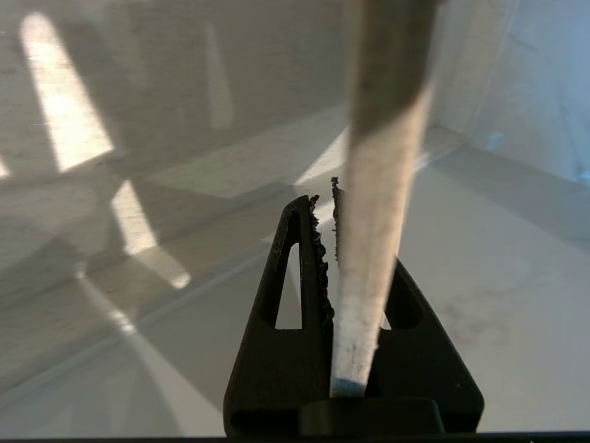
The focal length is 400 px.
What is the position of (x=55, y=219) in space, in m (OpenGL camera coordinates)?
(-0.137, 0.001, -0.222)

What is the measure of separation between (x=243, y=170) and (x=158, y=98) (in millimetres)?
91

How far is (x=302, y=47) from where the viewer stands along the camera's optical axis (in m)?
0.294

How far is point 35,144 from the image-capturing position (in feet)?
0.656

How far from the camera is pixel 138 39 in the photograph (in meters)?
0.211

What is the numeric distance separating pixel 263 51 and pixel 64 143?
14.2cm

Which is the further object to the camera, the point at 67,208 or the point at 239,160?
the point at 239,160

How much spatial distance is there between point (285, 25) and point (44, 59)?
0.156 metres

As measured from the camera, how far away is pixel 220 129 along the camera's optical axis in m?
0.280

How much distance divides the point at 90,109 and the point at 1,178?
0.056m

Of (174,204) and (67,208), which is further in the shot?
(174,204)

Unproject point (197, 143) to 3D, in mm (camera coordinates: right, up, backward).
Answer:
(-67, 54, -271)

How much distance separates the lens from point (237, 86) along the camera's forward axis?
0.273m

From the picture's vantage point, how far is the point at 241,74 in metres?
0.270

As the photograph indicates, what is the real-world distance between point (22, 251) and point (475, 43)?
21.42 inches

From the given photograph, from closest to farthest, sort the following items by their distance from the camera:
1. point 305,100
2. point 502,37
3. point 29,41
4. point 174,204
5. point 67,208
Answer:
point 29,41 < point 67,208 < point 174,204 < point 305,100 < point 502,37

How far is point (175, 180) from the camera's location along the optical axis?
0.270 m

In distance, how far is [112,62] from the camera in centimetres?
20.7

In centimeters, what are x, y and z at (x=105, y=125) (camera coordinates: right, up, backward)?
(-10.7, 5.4, -22.1)

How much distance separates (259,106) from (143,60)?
0.095 meters

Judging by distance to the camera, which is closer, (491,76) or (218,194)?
(218,194)

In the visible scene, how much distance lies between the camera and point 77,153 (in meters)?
0.217

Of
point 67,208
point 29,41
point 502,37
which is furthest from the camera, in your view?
point 502,37
